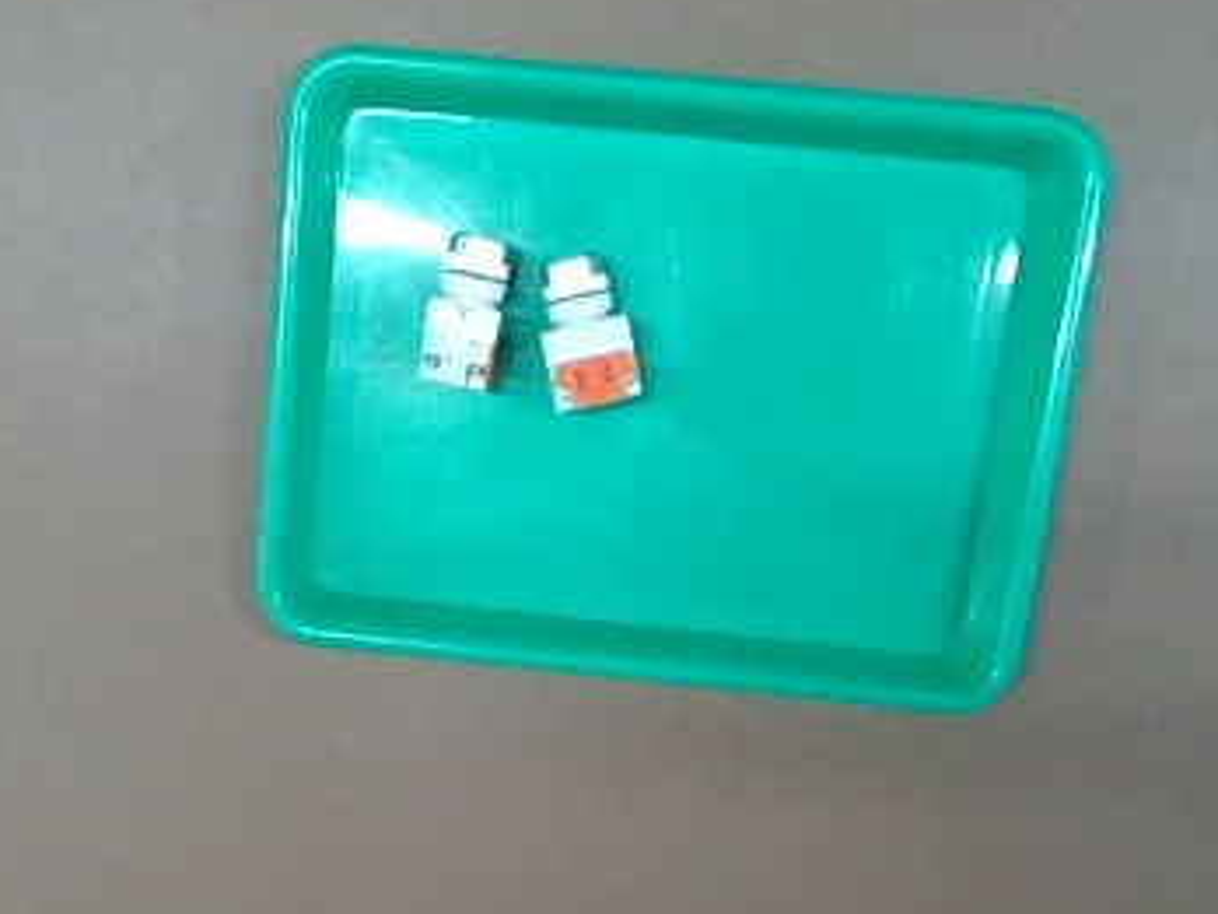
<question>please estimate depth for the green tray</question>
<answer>579 mm</answer>
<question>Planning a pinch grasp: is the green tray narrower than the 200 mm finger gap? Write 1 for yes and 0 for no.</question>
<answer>0</answer>
